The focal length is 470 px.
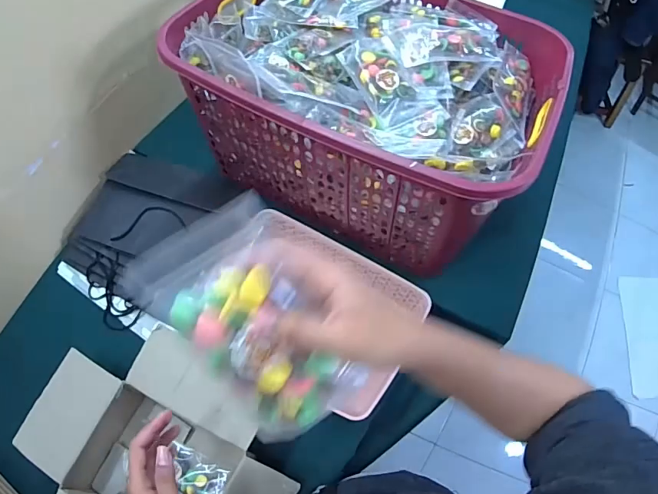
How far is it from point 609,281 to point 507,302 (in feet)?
4.278

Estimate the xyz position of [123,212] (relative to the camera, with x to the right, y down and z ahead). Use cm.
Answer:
(-38.8, -5.7, 83.1)

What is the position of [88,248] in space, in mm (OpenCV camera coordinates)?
(-454, 13, 812)

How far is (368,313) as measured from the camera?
333 mm

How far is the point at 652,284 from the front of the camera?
169.1 centimetres

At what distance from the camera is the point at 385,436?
71.2 centimetres

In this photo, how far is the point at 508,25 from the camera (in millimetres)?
719

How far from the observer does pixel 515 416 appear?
380mm

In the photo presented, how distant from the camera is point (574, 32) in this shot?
123.5cm

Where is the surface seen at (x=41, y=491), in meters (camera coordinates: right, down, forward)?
(-0.488, 0.441, 0.624)

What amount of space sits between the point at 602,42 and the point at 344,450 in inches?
83.40

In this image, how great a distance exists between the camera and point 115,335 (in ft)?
2.515

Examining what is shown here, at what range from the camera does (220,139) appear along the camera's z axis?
0.726 metres

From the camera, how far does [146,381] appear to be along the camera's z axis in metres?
0.623

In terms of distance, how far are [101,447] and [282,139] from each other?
21.16 inches
